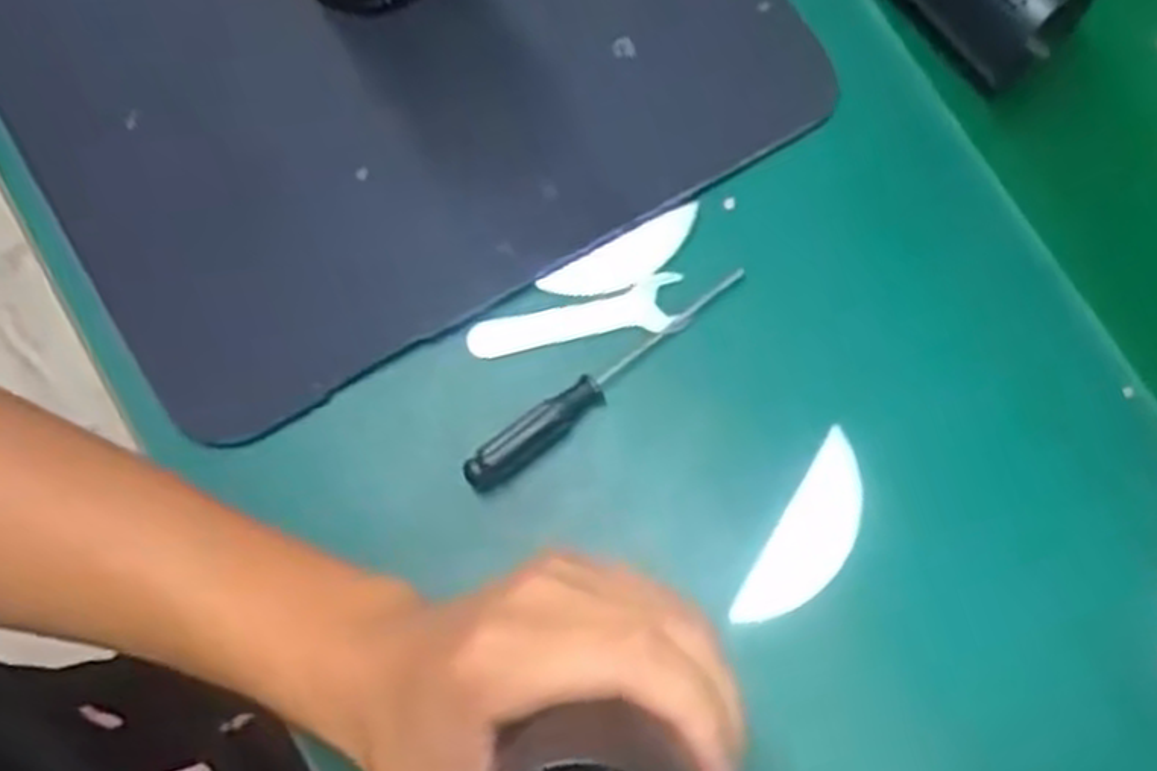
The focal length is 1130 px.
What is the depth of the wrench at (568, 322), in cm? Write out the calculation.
Edge pixels: (465, 337), (672, 284)
Actual size across the line of sight ≈ 8.5 cm
Apparent size = √((672 - 465)² + (337 - 284)²) = 214 px
Distance from the camera = focal length · actual size / apparent size = 1130 · 8.5 / 214 = 44.9 cm
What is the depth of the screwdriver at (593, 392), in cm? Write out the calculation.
Edge pixels: (465, 482), (743, 277)
Actual size across the line of sight ≈ 13.2 cm
Apparent size = √((743 - 465)² + (482 - 277)²) = 345 px
Distance from the camera = focal length · actual size / apparent size = 1130 · 13.2 / 345 = 43.2 cm
